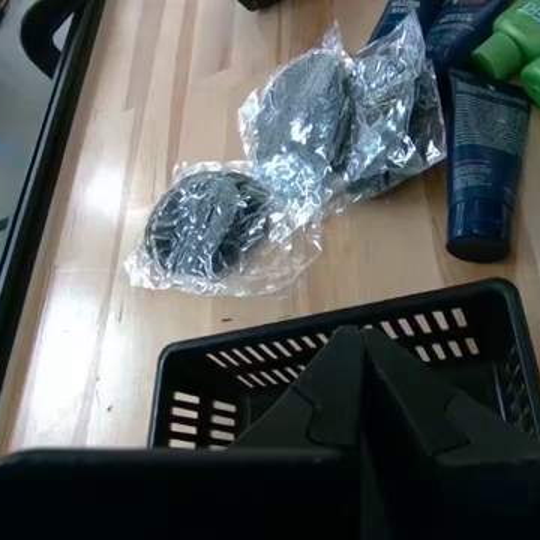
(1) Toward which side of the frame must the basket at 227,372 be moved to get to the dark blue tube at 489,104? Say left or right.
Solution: right
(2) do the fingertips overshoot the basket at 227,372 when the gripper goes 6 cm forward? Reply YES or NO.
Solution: NO
